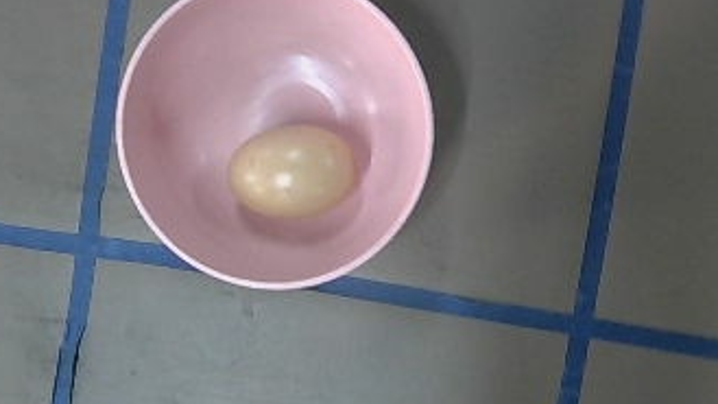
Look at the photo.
Question: What would you say the width of the egg is, in inches?
Answer: 2.2

